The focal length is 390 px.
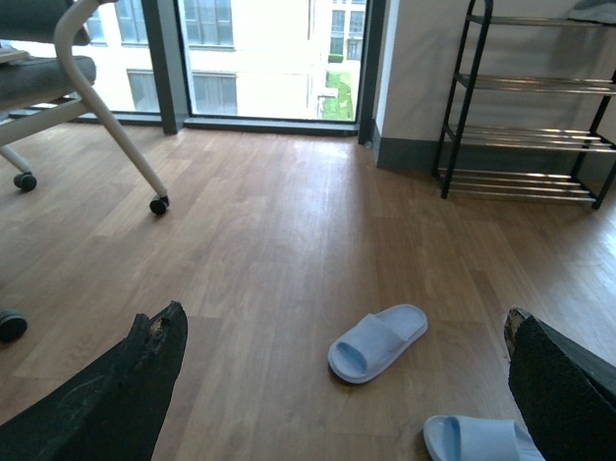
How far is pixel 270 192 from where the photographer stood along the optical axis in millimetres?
1295

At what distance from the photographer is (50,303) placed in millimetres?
813

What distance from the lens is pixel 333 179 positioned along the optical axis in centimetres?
139.0

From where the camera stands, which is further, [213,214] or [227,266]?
[213,214]

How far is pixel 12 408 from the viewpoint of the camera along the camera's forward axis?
605mm

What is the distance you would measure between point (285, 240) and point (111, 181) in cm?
73.9

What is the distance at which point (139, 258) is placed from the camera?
3.138 ft

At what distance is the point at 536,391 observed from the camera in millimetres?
85

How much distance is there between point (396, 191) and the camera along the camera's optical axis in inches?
51.47

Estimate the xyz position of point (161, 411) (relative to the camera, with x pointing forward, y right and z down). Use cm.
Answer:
(8.6, -3.2, 4.0)

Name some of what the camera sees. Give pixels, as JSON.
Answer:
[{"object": "white-framed chair", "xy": [52, 81]}]

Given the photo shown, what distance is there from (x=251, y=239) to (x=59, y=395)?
98.1 cm

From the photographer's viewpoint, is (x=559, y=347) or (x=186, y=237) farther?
(x=186, y=237)

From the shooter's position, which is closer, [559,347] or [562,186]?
[559,347]

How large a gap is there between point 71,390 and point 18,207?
1.419 metres

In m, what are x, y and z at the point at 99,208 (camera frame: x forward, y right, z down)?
(1.194, -0.639, -0.068)

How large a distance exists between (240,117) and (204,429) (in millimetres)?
1607

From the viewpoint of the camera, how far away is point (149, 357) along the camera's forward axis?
0.079 metres
